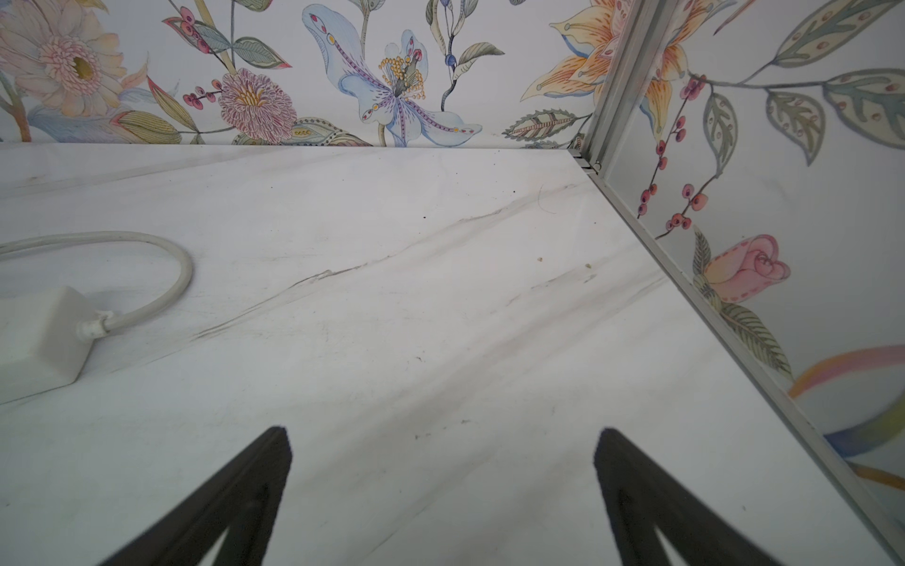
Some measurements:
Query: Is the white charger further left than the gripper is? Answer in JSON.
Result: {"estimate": true}
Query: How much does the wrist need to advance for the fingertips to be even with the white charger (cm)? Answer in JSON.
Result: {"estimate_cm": 8.4}
